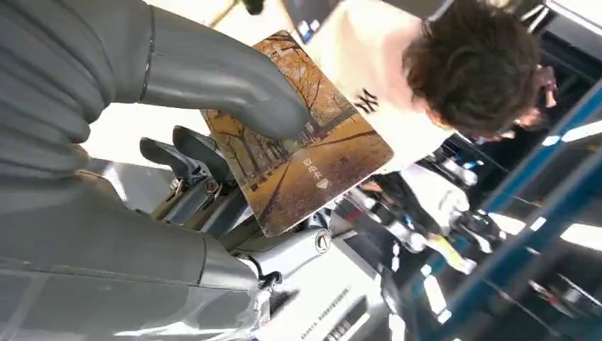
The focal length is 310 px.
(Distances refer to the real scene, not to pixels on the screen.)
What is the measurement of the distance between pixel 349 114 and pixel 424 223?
198.6 cm

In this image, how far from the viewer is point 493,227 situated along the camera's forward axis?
1.79 m

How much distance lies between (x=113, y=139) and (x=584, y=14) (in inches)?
235.08

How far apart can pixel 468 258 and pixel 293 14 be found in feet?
6.04

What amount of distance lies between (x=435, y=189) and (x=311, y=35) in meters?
1.61

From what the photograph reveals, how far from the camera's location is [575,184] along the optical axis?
2862 mm

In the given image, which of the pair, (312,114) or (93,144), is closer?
(312,114)

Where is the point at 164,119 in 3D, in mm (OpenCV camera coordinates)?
(-212, -82, 472)

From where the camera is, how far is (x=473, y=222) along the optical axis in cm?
184.9

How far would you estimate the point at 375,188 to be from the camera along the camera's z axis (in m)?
2.27

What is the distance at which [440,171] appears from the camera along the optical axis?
2090 mm

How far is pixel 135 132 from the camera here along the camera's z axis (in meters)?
0.45

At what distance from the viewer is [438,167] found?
2104 millimetres

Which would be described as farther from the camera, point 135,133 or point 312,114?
point 135,133

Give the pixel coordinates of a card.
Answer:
[305,152]

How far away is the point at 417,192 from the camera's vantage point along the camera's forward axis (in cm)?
195.6

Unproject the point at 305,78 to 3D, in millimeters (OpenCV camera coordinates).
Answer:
(2, -42, 136)
